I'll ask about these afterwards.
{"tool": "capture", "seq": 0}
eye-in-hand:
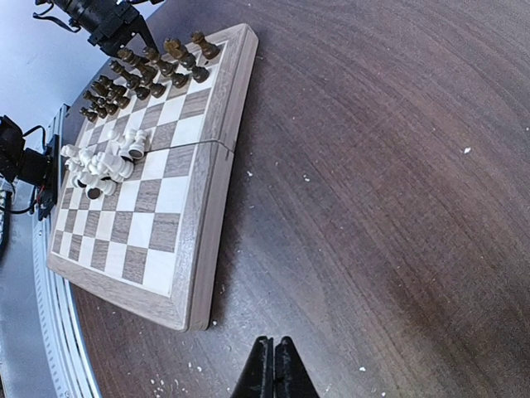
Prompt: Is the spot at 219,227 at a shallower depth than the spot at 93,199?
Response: Yes

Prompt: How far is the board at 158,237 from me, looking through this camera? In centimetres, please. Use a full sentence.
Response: The distance between the lens and the board at 158,237 is 21 cm.

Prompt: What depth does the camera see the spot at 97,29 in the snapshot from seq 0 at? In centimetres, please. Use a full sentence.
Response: The camera is separated from the spot at 97,29 in the snapshot from seq 0 by 24 cm.

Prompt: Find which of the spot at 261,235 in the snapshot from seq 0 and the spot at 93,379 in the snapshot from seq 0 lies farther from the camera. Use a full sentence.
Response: When the spot at 261,235 in the snapshot from seq 0 and the spot at 93,379 in the snapshot from seq 0 are compared by camera distance, the farther is the spot at 93,379 in the snapshot from seq 0.

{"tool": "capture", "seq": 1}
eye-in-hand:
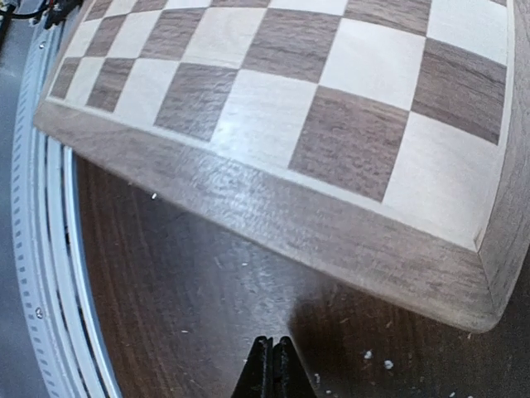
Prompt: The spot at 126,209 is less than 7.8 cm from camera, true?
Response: No

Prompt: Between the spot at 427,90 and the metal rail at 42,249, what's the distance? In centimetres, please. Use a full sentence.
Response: The real-world distance between the spot at 427,90 and the metal rail at 42,249 is approximately 27 cm.

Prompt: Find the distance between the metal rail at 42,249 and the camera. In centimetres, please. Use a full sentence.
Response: The z-distance from the camera to the metal rail at 42,249 is 17 cm.

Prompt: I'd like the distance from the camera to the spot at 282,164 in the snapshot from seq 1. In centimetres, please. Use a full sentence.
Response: The spot at 282,164 in the snapshot from seq 1 appears at a camera distance of 9 cm.

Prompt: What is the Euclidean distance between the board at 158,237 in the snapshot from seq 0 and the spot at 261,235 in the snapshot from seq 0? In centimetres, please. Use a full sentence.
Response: The spot at 261,235 in the snapshot from seq 0 lies at a distance from the board at 158,237 in the snapshot from seq 0 of about 8 cm.

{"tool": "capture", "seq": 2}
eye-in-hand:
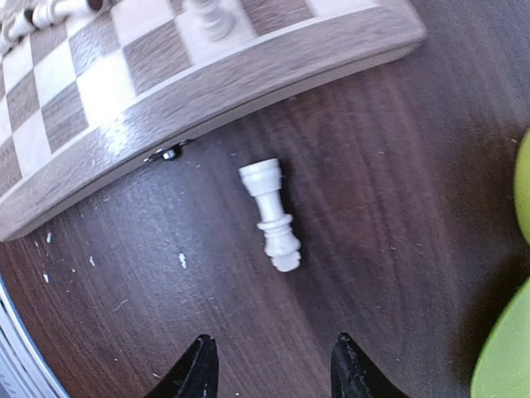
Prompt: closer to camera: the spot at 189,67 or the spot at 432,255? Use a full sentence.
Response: Between the spot at 189,67 and the spot at 432,255, the one more in the foreground is the spot at 189,67.

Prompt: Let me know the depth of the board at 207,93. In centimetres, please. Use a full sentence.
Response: The board at 207,93 sits 12 cm from the camera.

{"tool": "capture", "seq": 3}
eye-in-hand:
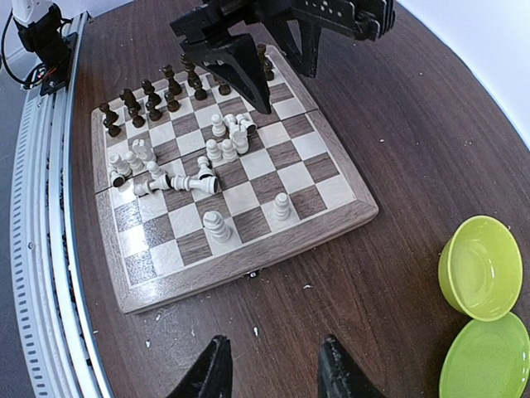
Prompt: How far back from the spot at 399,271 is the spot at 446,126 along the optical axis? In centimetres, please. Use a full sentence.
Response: From the camera, the spot at 446,126 is more distant than the spot at 399,271 by 7 cm.

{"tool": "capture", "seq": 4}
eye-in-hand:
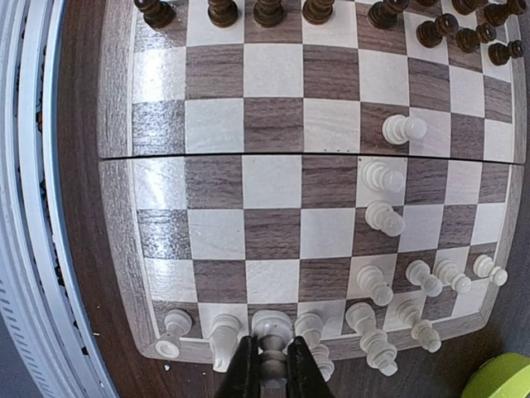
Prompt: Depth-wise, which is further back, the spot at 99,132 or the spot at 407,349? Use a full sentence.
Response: Depth comparison of the spot at 99,132 and the spot at 407,349: the farther is the spot at 407,349.

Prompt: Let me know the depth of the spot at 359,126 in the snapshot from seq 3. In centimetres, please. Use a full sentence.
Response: Relative to the camera, the spot at 359,126 in the snapshot from seq 3 sits at a depth of 35 cm.

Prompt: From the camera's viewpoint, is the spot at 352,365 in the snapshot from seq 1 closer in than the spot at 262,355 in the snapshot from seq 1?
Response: No

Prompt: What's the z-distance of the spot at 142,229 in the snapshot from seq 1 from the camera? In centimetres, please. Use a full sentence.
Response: The spot at 142,229 in the snapshot from seq 1 appears at a camera distance of 14 cm.

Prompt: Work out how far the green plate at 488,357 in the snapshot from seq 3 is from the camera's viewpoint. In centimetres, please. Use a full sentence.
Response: The distance from the camera to the green plate at 488,357 in the snapshot from seq 3 is 23 cm.

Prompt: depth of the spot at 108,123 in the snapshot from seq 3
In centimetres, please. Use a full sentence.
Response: From the lens, the spot at 108,123 in the snapshot from seq 3 is about 30 cm away.

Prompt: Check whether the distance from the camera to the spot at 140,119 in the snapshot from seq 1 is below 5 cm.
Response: No

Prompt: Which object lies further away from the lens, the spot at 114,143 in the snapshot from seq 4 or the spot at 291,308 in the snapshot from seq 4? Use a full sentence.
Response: Of the spot at 114,143 in the snapshot from seq 4 and the spot at 291,308 in the snapshot from seq 4, the more distant from the viewpoint is the spot at 291,308 in the snapshot from seq 4.

